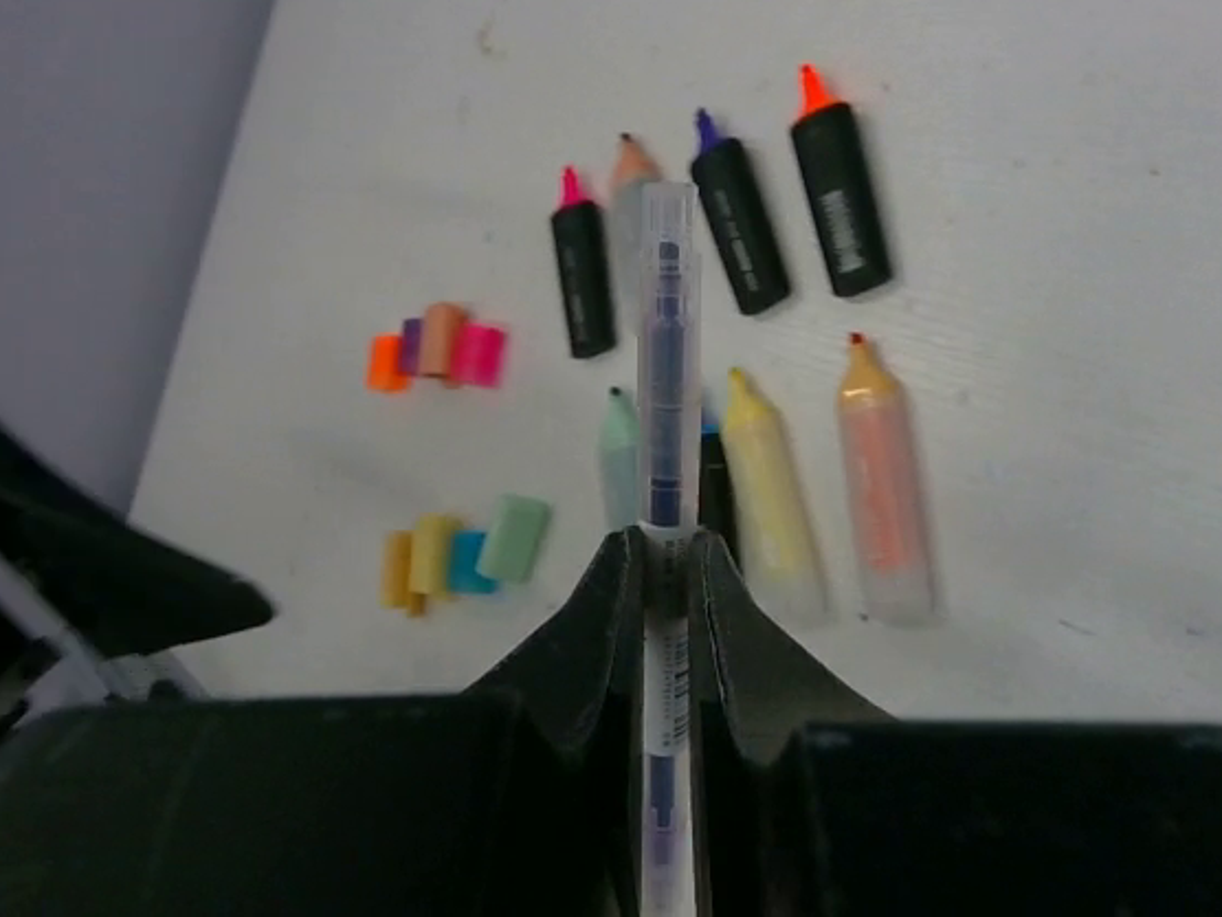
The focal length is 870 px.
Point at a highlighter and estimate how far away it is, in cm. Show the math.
Location: (829, 157)
Opposite edges: (806, 186), (868, 170)
Size in pixels = √((868 − 806)² + (186 − 170)²) = 64 px
Real size ≈ 2.4 cm
Distance from the camera = focal length × real size / size in pixels = 870 × 2.4 / 64 = 32.6 cm
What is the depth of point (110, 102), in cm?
66.2
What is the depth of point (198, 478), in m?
0.650
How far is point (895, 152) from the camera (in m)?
0.331
